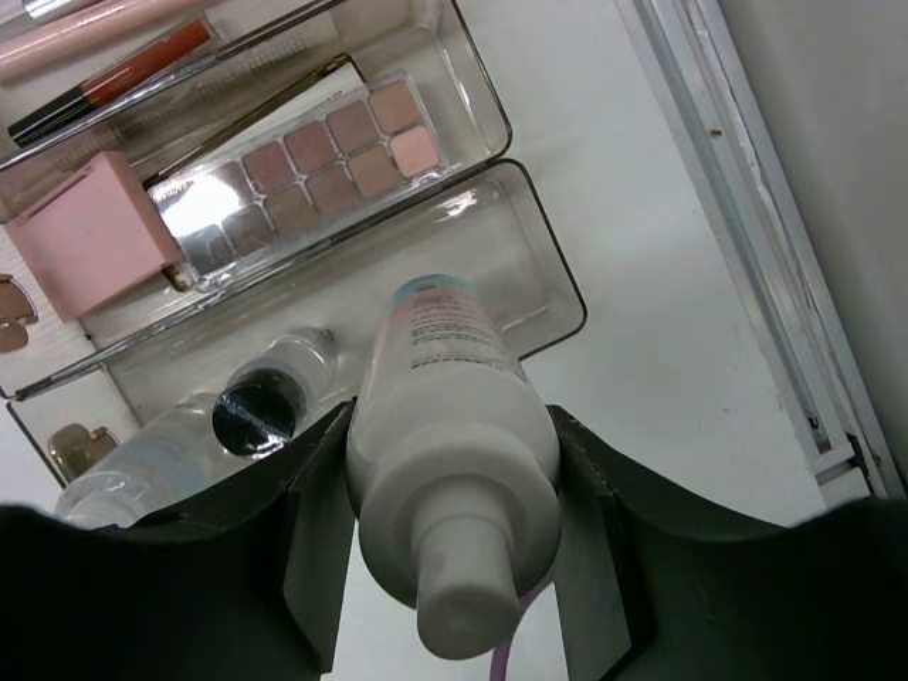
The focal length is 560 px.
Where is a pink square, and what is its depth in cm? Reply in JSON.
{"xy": [92, 240], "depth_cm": 24.0}
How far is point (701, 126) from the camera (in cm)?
29.7
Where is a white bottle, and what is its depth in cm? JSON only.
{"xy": [451, 447], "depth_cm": 9.5}
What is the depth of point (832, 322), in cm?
32.9
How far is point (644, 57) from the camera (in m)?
0.28
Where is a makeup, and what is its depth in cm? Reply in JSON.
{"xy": [165, 50], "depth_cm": 24.5}
